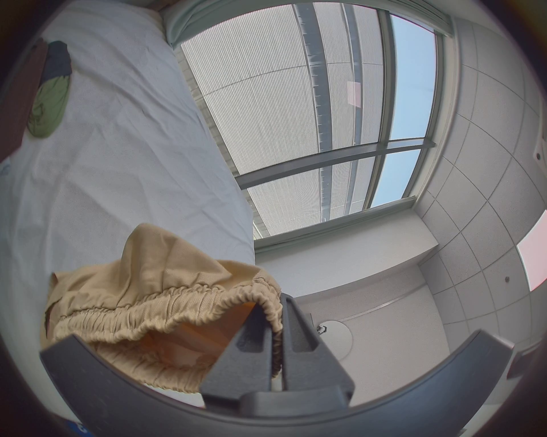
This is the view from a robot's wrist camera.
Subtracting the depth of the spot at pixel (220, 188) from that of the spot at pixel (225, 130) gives 15.9 centimeters.
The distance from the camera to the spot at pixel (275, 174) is 138.3 centimeters.
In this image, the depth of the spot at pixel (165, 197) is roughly 43.8 centimeters.
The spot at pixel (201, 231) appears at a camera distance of 61.1 centimeters.
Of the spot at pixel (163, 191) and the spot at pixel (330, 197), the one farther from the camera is the spot at pixel (330, 197).
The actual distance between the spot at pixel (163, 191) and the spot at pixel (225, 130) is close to 92.5 centimeters.
